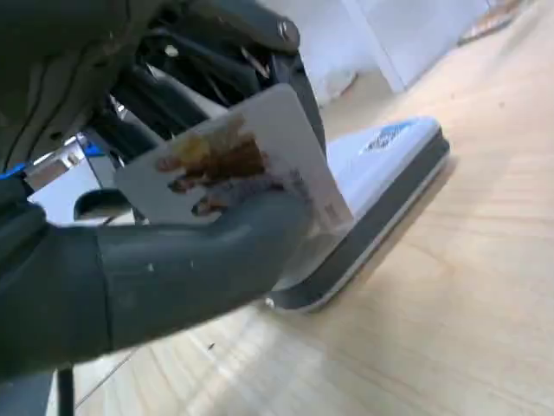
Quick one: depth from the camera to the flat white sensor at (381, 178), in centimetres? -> Approx. 16.8 cm
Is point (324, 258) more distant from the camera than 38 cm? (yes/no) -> No
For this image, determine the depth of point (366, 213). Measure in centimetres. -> Approx. 16.2 cm
